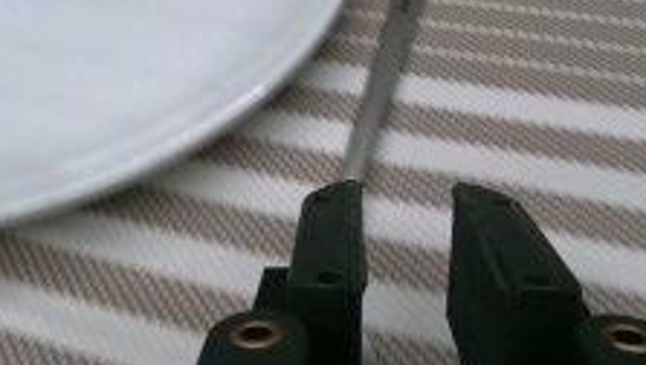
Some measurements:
Distance to the surface at x=441, y=13 exceeds distance to the surface at x=485, y=322 by how much? Say it as you would aloud.
=> Twelve centimetres
What is the depth value of the surface at x=82, y=21? Say it as you would aloud.
=> Twenty-one centimetres
Tell me the distance from the camera to the surface at x=131, y=91. Say it as you would aloud.
=> Nineteen centimetres
Please report the distance between the lens and the surface at x=537, y=21. Say it as you would aloud.
=> Nineteen centimetres
How much distance separates the camera from the surface at x=276, y=62? Say it as you would aloud.
=> Sixteen centimetres
In this picture, how far from the camera is the surface at x=398, y=76? Say it as you would aloud.
=> Eighteen centimetres
